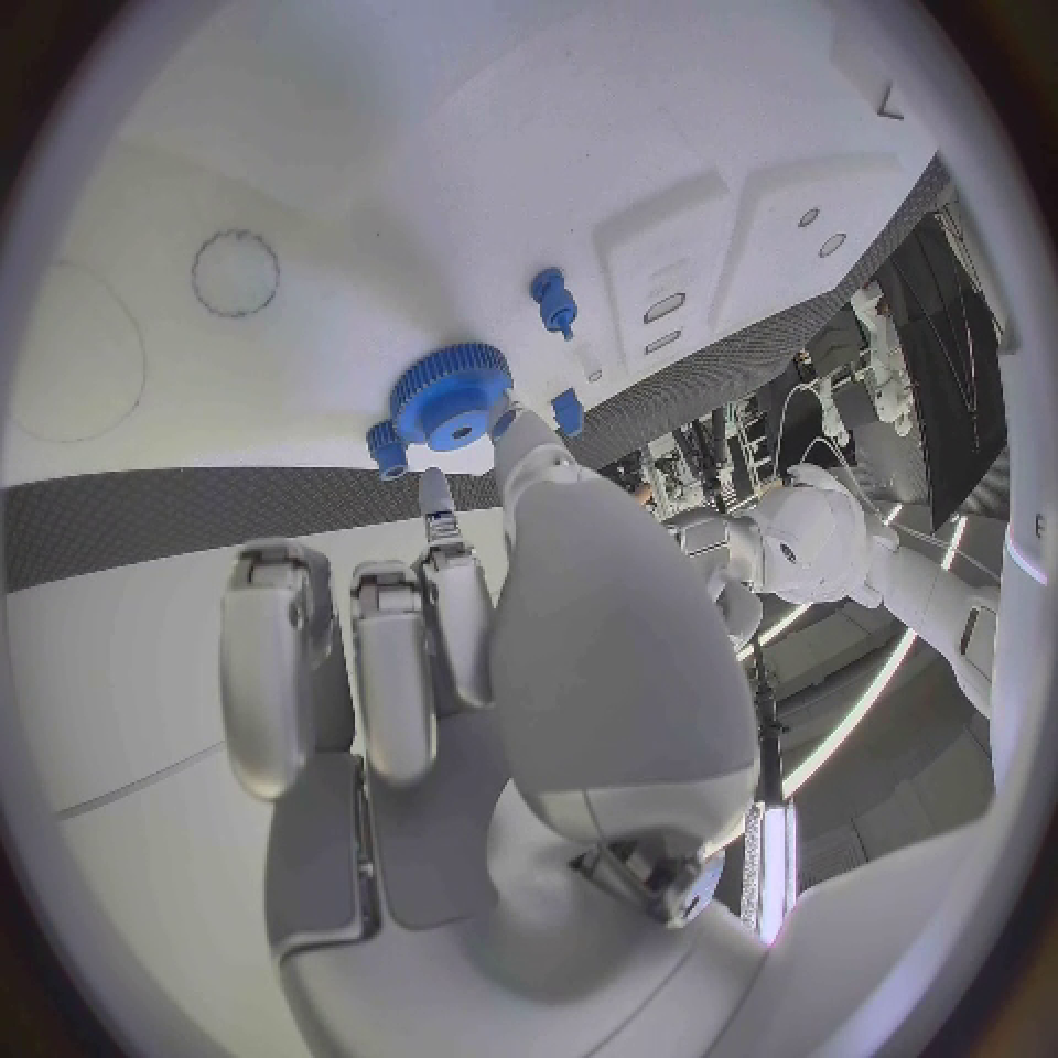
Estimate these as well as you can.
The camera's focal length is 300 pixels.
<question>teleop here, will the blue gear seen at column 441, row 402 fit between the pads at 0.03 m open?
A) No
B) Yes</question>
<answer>A)</answer>
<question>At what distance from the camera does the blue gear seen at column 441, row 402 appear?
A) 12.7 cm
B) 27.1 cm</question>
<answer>A)</answer>
